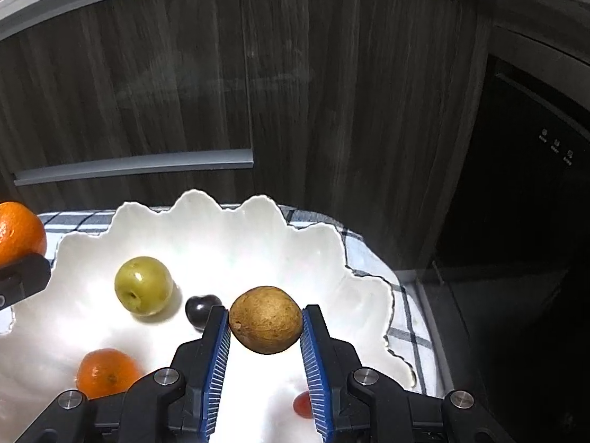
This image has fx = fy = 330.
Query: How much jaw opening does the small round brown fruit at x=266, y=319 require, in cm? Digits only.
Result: 2.4
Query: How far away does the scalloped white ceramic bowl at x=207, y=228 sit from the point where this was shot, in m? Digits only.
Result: 0.280
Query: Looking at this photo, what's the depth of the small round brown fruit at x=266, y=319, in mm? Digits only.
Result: 106
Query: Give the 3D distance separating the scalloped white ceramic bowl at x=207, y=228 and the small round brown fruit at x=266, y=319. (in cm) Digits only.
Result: 18.4
